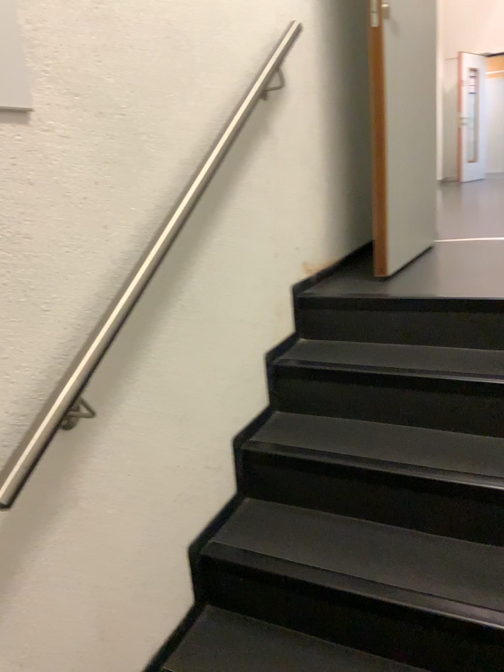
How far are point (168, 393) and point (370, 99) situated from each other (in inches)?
53.4

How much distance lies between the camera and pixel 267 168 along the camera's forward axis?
181 cm

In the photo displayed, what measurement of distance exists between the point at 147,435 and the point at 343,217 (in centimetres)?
142

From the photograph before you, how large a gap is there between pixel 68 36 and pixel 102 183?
25 centimetres

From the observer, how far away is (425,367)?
5.62 feet

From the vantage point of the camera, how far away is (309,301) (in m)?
2.00

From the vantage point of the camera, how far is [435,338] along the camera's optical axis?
1.87m

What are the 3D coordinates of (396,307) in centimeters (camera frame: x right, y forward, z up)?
(49, 189, 7)

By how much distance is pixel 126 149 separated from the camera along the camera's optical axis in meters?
1.16

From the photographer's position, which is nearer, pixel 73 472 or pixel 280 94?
pixel 73 472

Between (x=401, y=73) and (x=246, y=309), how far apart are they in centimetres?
141

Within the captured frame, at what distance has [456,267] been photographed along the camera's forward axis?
233 centimetres

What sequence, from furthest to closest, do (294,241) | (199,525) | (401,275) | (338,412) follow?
1. (401,275)
2. (294,241)
3. (338,412)
4. (199,525)

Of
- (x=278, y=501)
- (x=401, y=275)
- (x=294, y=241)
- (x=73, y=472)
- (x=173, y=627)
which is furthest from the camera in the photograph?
(x=401, y=275)

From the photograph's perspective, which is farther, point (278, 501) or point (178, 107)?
point (278, 501)

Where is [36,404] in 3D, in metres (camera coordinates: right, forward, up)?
(-0.36, 0.96, -0.13)

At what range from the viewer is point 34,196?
95 cm

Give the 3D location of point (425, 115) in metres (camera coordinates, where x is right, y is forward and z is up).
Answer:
(0.74, 2.37, 0.90)

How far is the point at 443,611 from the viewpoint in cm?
121

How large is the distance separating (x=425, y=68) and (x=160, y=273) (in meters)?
1.69

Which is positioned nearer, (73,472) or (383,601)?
(73,472)

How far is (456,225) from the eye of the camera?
12.1ft

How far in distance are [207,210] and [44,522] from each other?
0.89m
